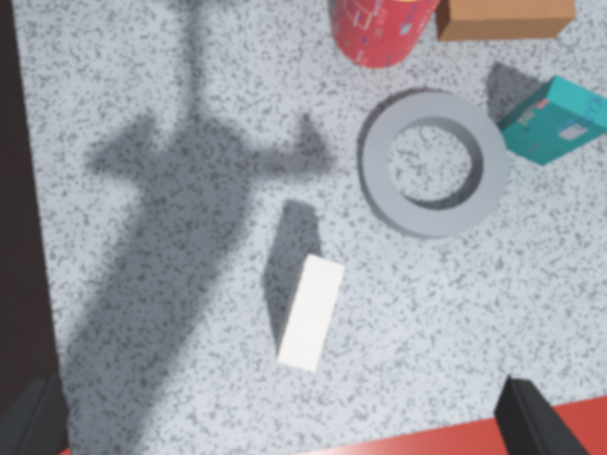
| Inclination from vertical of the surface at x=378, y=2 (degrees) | 1 |
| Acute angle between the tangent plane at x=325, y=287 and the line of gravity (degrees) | 90 |
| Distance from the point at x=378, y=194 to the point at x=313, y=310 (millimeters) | 136 |
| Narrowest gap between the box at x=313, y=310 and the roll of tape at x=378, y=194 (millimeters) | 64 |
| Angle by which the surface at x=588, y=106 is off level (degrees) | 1 |
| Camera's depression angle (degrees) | 81 |
